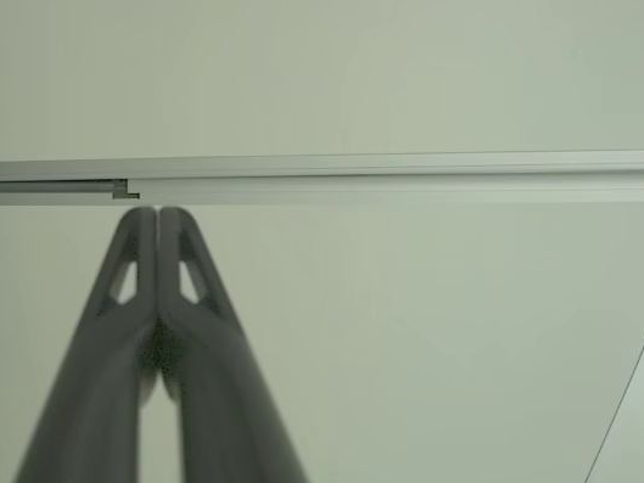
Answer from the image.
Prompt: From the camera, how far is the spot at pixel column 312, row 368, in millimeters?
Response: ~935 mm

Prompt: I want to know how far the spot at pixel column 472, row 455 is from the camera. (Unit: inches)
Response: ~42.1 in

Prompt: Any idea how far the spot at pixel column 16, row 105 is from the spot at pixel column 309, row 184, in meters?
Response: ~0.375 m

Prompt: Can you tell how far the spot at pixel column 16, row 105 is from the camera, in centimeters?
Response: ~62.6 cm

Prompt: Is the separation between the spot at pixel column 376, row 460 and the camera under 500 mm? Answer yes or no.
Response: No

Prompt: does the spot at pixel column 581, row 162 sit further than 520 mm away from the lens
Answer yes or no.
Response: Yes

